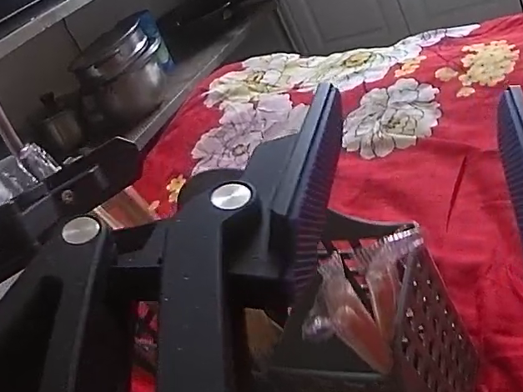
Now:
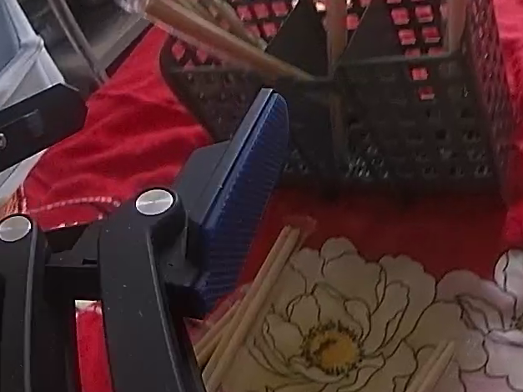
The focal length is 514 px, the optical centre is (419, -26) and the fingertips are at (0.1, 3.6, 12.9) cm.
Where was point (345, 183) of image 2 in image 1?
out of view
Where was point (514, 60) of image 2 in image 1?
[476, 290]
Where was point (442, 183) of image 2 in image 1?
out of view
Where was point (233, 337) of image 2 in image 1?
out of view
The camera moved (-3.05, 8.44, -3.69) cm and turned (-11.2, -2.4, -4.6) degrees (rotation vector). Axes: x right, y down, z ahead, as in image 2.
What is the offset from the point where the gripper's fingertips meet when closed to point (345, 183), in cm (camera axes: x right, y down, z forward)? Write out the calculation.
Match in image 1: out of view, so can't triangulate
Depth by eye ≈ 28.2 cm
Right of the camera ≈ -4.3 cm
Down from the camera ≈ 12.3 cm
From the fingertips = (right, down, depth) - fingertips = (-4.3, 12.3, 28.2) - (0.1, 3.6, 12.9) = (-4.4, 8.7, 15.3) cm
Between the fingers? no
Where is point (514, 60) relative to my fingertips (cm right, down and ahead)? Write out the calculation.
Match in image 1: (476, 290)
Lens distortion: too large to triangulate
Depth by eye ≈ 34.2 cm
Right of the camera = (x - centre x) · depth / focal length = (514 - 419) · 34.2 / 514 = 6.3 cm
Down from the camera = (y - centre y) · depth / focal length = (60 - (-26)) · 34.2 / 514 = 5.7 cm
From the fingertips = (right, down, depth) - fingertips = (6.3, 5.7, 34.2) - (0.1, 3.6, 12.9) = (6.2, 2.1, 21.3) cm
Between the fingers? no
